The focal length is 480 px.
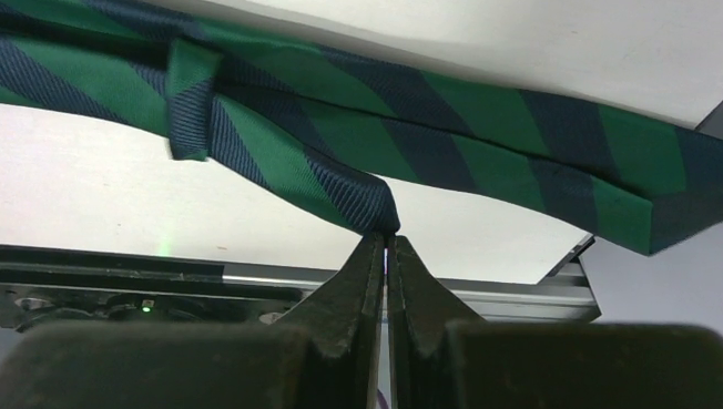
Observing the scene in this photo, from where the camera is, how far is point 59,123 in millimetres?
191

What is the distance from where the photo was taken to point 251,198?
23.4cm

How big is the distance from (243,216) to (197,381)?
0.727 ft

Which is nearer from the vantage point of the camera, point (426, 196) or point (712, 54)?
point (712, 54)

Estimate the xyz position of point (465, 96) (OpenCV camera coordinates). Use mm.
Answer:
(35, -36, 159)

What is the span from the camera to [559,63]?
0.497ft

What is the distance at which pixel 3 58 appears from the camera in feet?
0.479

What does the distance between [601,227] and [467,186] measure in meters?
0.066

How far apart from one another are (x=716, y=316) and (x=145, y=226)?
0.948ft

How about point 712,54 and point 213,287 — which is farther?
point 213,287

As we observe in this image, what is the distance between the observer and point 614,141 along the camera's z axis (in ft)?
0.563

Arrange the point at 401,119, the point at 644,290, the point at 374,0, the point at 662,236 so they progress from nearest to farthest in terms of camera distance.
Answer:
the point at 374,0, the point at 401,119, the point at 662,236, the point at 644,290

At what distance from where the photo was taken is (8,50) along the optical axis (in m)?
0.144

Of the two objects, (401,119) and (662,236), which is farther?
(662,236)

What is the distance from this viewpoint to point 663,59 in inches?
5.79

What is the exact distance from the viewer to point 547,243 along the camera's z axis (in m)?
0.260

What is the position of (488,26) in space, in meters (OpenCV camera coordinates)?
(0.038, -0.054, 0.141)

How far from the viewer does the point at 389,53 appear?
15.2cm

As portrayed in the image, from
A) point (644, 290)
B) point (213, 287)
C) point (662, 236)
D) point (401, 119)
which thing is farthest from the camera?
point (213, 287)

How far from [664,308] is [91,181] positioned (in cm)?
30.0

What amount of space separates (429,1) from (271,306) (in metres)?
0.270

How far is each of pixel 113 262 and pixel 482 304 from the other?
0.806 ft

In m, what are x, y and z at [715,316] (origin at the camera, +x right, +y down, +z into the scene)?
(0.169, 0.054, 0.220)
